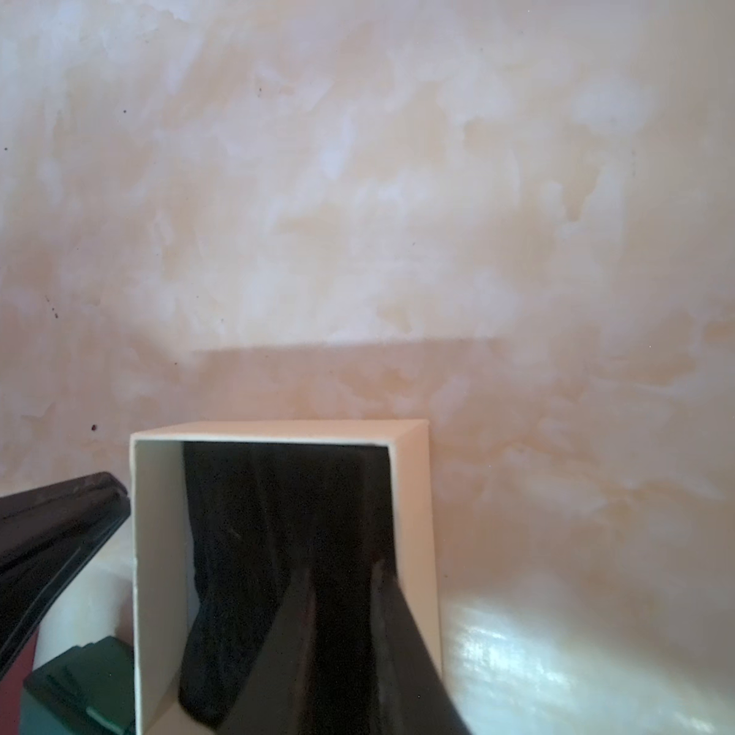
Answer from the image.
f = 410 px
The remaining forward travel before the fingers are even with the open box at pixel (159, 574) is 0.9 inches.
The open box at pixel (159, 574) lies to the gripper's left.
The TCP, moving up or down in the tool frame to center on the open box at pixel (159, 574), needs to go 1.1 inches down.
